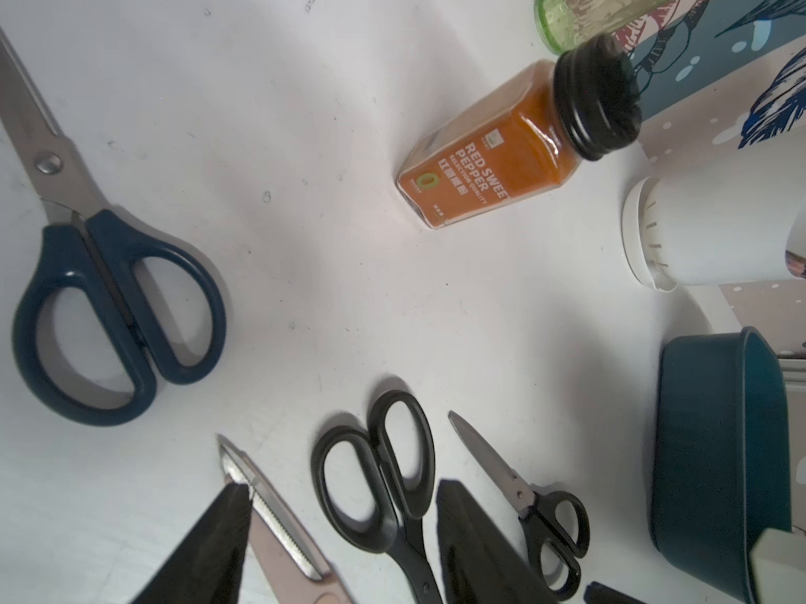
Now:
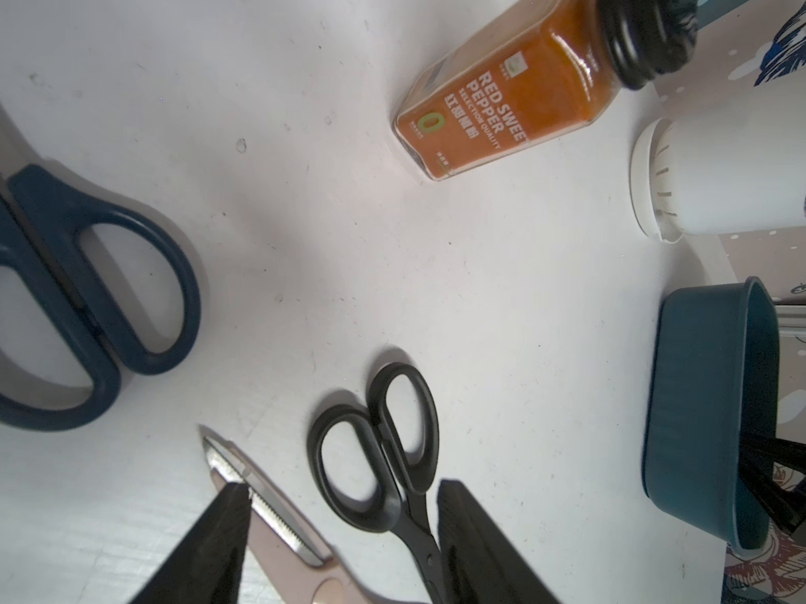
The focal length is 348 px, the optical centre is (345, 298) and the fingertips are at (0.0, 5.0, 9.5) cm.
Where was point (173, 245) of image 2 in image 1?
[208, 277]
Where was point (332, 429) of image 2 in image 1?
[334, 447]
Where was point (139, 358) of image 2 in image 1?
[172, 369]
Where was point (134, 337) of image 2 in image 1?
[170, 351]
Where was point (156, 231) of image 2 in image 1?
[196, 265]
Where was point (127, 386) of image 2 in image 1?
[161, 393]
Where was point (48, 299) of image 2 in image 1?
[108, 315]
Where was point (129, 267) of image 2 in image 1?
[169, 292]
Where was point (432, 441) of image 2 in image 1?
[429, 468]
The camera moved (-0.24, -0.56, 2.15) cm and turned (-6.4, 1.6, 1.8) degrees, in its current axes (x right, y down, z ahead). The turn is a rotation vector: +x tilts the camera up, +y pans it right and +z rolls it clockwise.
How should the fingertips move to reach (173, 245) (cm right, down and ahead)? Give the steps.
Match in image 1: (208, 277)
Lens distortion: small
With the camera's turn undone = (208, 277) rotated by (6.4, -1.6, -1.8) degrees = (194, 242)
Shift in x = 194 - 173 = 21 px
Pixels from centre = 194 - 345 = -151 px
Depth = (focal length · move right - pixels from centre · move ahead) / shift = (348 · (-0.24) - (-151) · 2.15) / 21 = (-83.52 - (-324.65)) / 21 = 241.13 / 21 = 11.5 cm
Right of the camera ≈ -5.7 cm
Down from the camera ≈ -1.6 cm
From the fingertips = (right, down, depth) - fingertips = (-5.7, -1.6, 11.5) - (0.0, 5.0, 9.5) = (-5.7, -6.6, 2.0) cm
Between the fingers? no
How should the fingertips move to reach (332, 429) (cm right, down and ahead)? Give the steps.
Match in image 1: (334, 447)
Lens distortion: small
With the camera's turn undone = (334, 447) rotated by (6.4, -1.6, -1.8) degrees = (329, 403)
Shift in y = 403 - 429 = -26 px
Pixels from centre = 403 - 298 = 105 px
Depth = (focal length · move down - pixels from centre · move ahead) / shift = (348 · (-0.56) - 105 · 2.15) / (-26) = (-194.88 - 225.75) / (-26) = -420.63 / (-26) = 16.2 cm
Right of the camera ≈ -0.6 cm
Down from the camera ≈ 5.7 cm
From the fingertips = (right, down, depth) - fingertips = (-0.6, 5.7, 16.2) - (0.0, 5.0, 9.5) = (-0.6, 0.7, 6.7) cm
Between the fingers? no
